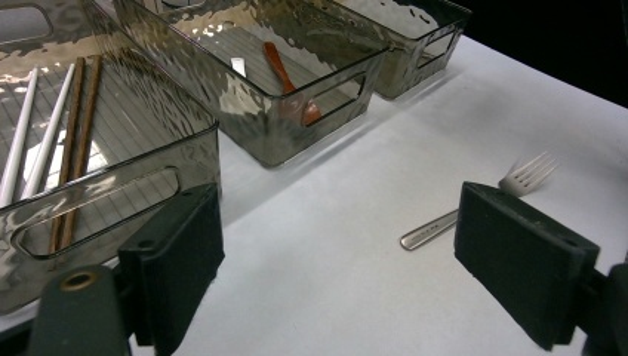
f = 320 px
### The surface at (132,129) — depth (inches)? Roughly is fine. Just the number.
11

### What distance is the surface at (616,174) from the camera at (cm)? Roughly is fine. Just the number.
35

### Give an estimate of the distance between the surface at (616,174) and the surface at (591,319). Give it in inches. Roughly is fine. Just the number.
16

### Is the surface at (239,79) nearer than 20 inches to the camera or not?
yes

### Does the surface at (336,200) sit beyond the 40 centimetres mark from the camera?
no

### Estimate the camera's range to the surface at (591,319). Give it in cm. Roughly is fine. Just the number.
6

